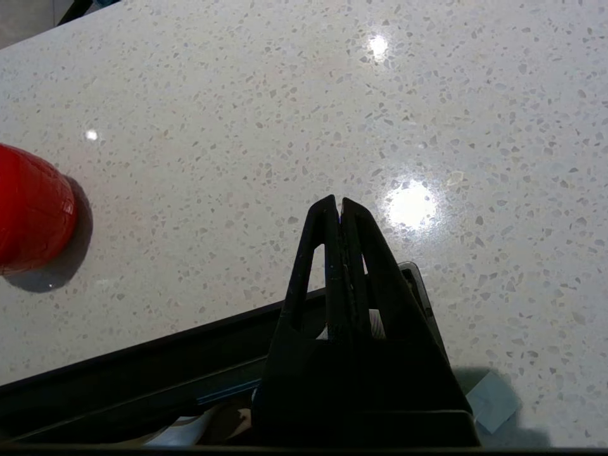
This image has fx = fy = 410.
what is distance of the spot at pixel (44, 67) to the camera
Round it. Roughly 28 cm
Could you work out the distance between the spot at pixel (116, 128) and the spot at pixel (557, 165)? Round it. Roughly 25 cm
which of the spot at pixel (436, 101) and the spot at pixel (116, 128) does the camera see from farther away The spot at pixel (116, 128)
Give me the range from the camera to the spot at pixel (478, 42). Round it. Roughly 21 cm
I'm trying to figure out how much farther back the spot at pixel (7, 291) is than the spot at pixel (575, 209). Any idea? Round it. Roughly 8 cm
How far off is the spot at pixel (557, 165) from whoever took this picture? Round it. Roughly 19 cm
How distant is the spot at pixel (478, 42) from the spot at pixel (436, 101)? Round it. Roughly 4 cm
